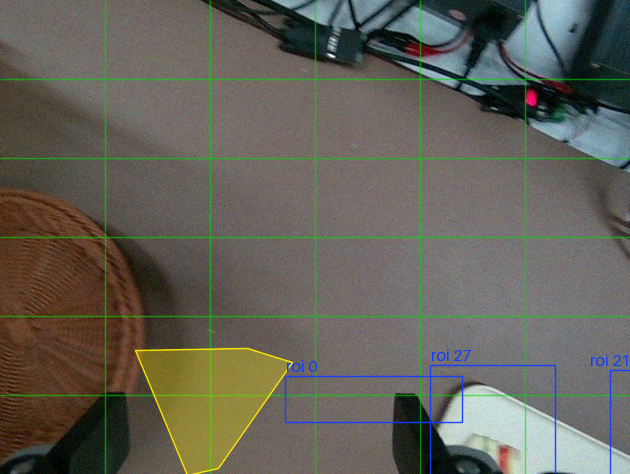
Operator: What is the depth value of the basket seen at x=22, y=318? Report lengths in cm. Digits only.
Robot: 46.8
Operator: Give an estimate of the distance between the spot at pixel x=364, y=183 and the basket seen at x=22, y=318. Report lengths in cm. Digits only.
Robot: 39.7
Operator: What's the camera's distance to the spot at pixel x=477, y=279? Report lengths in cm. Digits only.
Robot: 49.2
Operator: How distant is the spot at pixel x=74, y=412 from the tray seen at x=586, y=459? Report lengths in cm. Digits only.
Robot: 54.0
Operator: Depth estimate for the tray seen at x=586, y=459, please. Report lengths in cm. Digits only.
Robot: 47.2
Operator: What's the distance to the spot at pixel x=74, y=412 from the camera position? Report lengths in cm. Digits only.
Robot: 46.0
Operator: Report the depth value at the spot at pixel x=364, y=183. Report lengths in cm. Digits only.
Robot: 50.1
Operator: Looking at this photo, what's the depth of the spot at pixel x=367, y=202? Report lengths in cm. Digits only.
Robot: 49.9
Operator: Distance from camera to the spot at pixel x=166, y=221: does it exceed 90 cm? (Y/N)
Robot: N
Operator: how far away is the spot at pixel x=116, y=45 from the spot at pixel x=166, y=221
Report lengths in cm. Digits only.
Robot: 21.3
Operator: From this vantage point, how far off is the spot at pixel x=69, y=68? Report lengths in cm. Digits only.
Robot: 51.2
